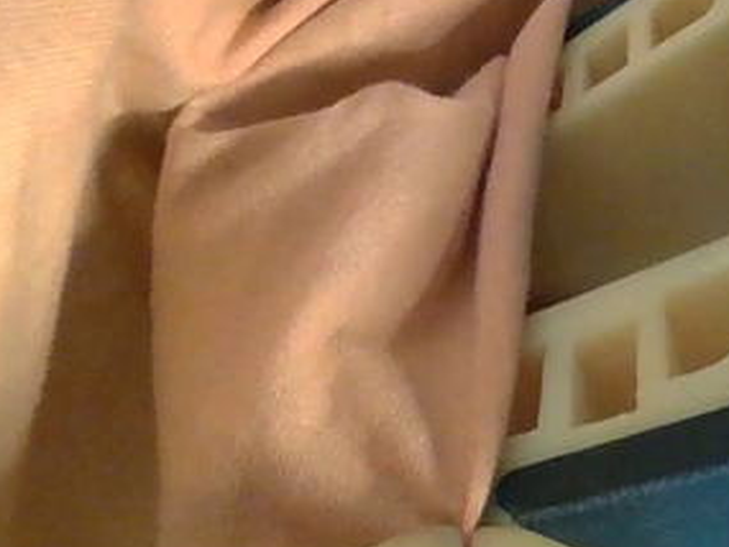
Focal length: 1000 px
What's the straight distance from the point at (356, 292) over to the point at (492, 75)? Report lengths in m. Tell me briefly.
approx 0.043 m
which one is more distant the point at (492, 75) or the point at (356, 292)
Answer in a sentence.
The point at (492, 75) is the farther one.
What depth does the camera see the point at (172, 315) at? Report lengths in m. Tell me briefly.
Estimated at 0.115 m.
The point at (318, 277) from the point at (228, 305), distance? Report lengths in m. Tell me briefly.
approx 0.012 m
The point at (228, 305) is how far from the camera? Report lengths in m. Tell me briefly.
About 0.109 m.
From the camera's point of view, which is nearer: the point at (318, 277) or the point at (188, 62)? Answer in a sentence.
The nearer one is the point at (318, 277).
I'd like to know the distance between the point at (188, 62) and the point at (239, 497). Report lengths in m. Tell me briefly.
Roughly 0.054 m.
